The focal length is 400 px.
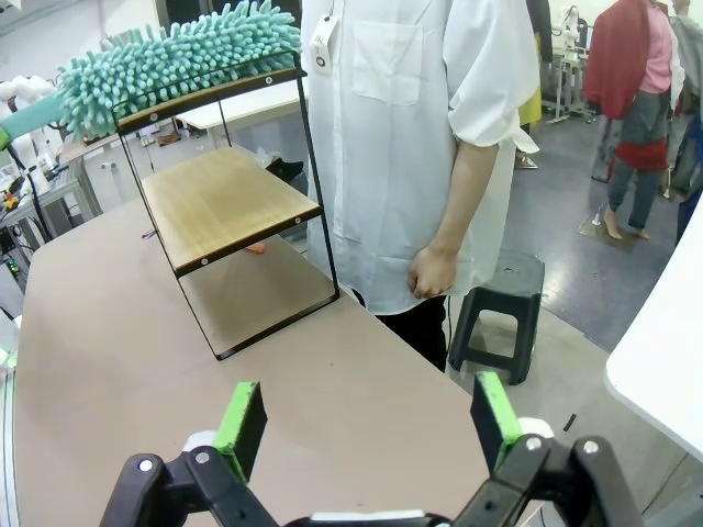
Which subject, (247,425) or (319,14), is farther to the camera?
(319,14)

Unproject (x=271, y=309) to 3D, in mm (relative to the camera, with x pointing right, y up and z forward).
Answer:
(-125, -57, 608)

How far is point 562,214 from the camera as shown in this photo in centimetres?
231.3

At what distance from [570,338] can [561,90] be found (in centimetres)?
371.1

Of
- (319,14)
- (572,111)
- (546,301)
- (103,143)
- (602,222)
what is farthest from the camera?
(572,111)

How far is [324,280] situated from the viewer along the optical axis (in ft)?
2.132

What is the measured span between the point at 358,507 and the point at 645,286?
2.048 meters

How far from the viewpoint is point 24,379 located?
51.7 cm

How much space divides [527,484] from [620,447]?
57.58 inches

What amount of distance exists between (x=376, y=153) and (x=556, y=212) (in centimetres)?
213.4

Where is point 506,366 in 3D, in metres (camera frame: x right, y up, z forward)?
(0.599, -0.361, 1.424)

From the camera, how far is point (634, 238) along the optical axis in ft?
6.599

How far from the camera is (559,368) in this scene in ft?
4.669

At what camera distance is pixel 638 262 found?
6.033ft

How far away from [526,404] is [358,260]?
96.5 cm

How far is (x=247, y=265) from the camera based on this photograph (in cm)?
70.9

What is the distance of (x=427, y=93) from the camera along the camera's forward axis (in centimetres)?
55.4

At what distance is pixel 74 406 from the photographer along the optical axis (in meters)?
0.470

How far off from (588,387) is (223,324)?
4.560 ft

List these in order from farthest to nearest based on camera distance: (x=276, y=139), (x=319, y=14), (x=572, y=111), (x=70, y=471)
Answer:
(x=572, y=111) > (x=276, y=139) > (x=319, y=14) > (x=70, y=471)

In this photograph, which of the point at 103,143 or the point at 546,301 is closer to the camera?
the point at 546,301

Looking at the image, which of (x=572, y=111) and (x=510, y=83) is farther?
(x=572, y=111)

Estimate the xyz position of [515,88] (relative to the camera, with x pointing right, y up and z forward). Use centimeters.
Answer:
(23.2, 26.2, 48.7)
